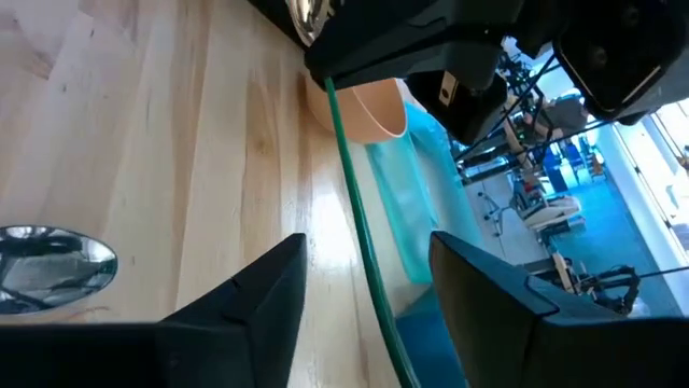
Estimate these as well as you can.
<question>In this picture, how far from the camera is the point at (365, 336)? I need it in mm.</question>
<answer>345 millimeters</answer>
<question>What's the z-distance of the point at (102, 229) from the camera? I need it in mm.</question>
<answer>187 millimeters</answer>
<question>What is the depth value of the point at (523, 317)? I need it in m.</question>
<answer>0.061 meters</answer>
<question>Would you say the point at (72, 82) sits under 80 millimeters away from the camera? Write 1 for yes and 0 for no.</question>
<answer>0</answer>
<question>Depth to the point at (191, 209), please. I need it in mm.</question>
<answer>236 millimeters</answer>
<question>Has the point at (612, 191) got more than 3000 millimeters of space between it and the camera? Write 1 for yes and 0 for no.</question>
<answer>1</answer>
